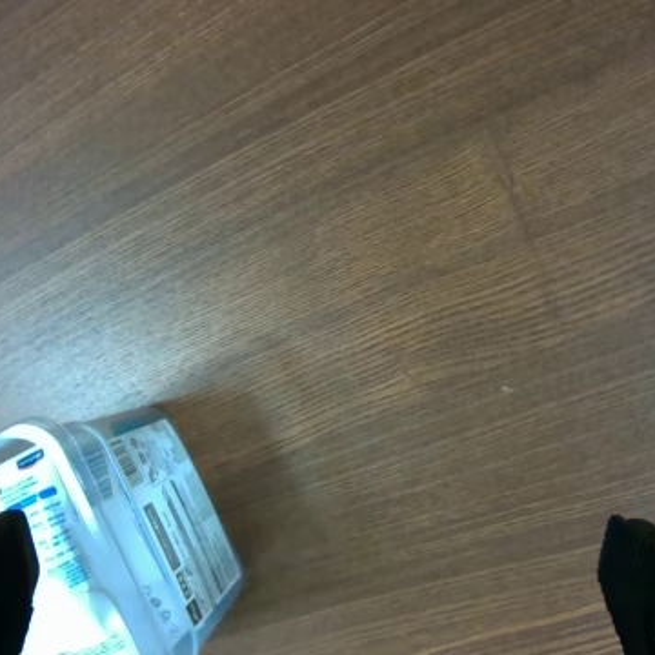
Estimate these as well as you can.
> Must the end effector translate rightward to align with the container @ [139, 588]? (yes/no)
no
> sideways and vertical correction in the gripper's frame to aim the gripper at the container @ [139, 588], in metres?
0.077 meters to the left and 0.120 meters down
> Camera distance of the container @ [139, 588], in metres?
approximately 0.232 meters
